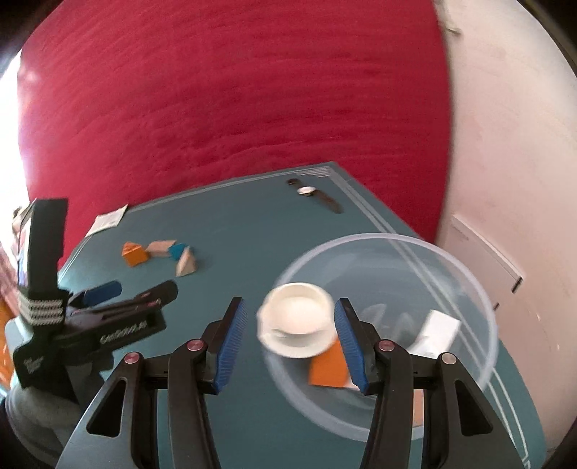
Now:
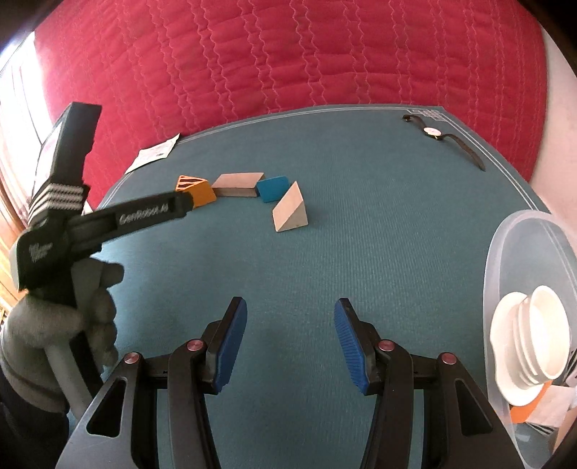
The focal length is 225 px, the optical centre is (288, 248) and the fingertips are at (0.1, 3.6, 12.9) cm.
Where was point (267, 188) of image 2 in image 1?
[175, 250]
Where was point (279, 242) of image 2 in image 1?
[177, 285]
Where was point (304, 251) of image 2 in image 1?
[190, 286]
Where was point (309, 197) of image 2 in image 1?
[200, 253]
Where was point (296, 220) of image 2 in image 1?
[188, 269]
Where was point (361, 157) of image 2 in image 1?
[244, 220]
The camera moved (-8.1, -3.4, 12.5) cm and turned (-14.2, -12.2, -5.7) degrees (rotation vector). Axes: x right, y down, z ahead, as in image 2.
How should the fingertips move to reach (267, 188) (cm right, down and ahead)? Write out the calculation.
Same point in image 1: (175, 250)
Lens distortion: too large to triangulate
Depth by eye ≈ 21.0 cm
Right of the camera ≈ -2.0 cm
Down from the camera ≈ -5.8 cm
Offset = (right, down, depth) − fingertips = (-2.0, -5.8, 21.0) − (0.1, 3.6, 12.9) = (-2.1, -9.4, 8.1) cm
Would closing now pinch that exact spot? no
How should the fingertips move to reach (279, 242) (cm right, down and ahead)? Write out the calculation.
Same point in image 1: (177, 285)
Lens distortion: too large to triangulate
Depth by eye ≈ 18.6 cm
Right of the camera = (x − centre x) × depth / focal length = (279 − 288) × 18.6 / 225 = -0.7 cm
Down from the camera = (y − centre y) × depth / focal length = (242 − 248) × 18.6 / 225 = -0.5 cm
Offset = (right, down, depth) − fingertips = (-0.7, -0.5, 18.6) − (0.1, 3.6, 12.9) = (-0.8, -4.1, 5.7) cm
Would closing now pinch that exact spot? no
